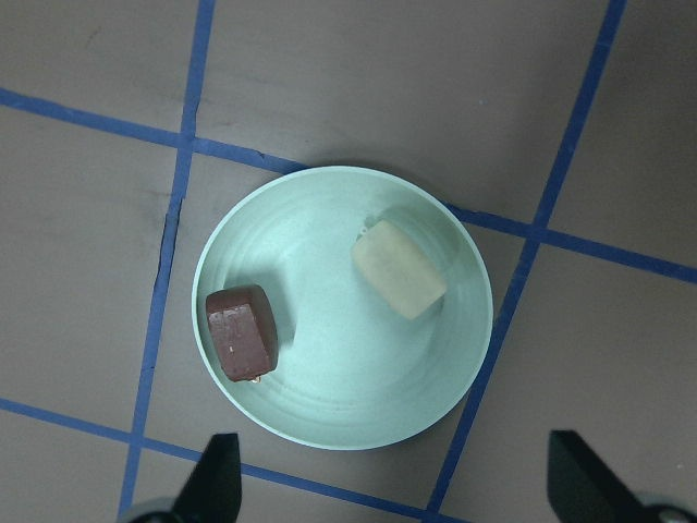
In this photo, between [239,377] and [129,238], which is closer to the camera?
[239,377]

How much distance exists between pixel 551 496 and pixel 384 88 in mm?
253

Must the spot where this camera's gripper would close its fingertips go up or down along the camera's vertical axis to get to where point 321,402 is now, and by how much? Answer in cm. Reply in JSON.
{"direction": "down", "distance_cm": 4.6}

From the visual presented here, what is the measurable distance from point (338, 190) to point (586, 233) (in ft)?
0.552

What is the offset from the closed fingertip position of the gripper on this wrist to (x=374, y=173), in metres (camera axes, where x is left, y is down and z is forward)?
(-0.001, -0.112, 0.148)

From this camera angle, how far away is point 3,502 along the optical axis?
1.388ft

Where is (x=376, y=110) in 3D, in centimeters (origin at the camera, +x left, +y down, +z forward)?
(-1.6, -9.8, 32.4)

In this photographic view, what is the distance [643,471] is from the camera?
0.382 meters

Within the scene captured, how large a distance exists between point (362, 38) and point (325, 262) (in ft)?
0.476

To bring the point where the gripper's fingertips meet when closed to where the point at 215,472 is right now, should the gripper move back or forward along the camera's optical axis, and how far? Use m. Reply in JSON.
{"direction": "back", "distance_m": 0.038}

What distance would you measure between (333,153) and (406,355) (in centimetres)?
15.2

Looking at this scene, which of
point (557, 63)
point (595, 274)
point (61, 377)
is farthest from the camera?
point (61, 377)

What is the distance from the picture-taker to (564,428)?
1.236 ft

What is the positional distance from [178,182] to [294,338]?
0.135 m

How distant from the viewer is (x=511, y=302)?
35.3 cm

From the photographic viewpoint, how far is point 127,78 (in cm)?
32.7

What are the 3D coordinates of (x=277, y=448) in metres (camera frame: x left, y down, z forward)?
(0.058, 0.144, 0.395)

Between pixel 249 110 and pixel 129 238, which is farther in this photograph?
pixel 129 238

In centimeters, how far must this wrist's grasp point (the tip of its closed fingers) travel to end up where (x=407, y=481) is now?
26.4

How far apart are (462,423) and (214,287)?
0.209 metres

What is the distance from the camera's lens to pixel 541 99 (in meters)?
0.317

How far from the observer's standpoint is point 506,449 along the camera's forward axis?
384 mm

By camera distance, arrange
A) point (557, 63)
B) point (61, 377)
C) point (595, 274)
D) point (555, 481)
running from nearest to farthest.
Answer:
point (555, 481), point (557, 63), point (595, 274), point (61, 377)

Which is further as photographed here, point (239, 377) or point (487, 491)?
point (487, 491)

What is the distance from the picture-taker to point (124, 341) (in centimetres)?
37.8

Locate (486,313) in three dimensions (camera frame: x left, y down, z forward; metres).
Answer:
(-0.088, 0.032, 0.329)

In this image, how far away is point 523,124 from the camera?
0.321 m
